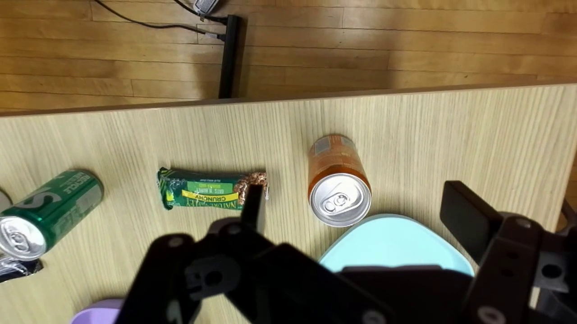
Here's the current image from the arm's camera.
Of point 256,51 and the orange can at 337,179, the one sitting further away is point 256,51.
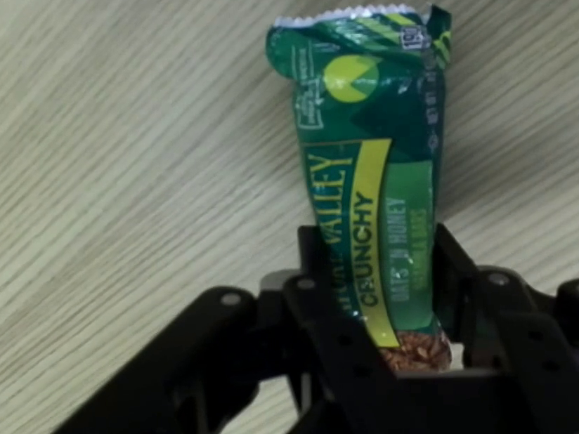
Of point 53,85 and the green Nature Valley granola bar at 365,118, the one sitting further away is point 53,85.
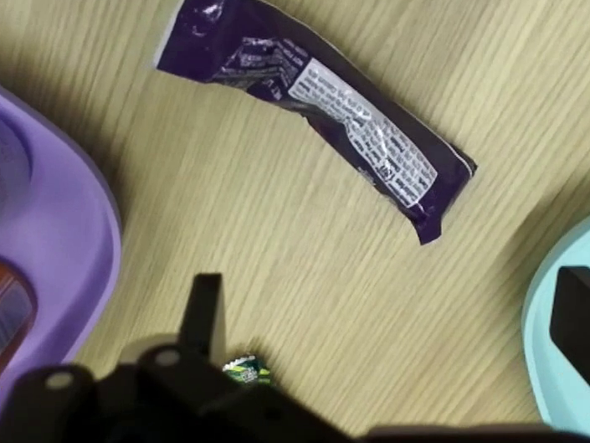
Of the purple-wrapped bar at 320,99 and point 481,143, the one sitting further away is point 481,143.
